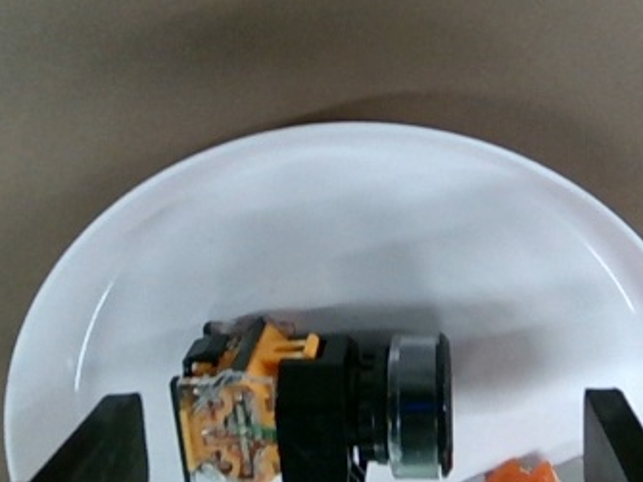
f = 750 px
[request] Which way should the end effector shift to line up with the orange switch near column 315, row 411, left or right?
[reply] Left
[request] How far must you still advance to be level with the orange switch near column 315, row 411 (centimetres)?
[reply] Approximately 1.6 cm
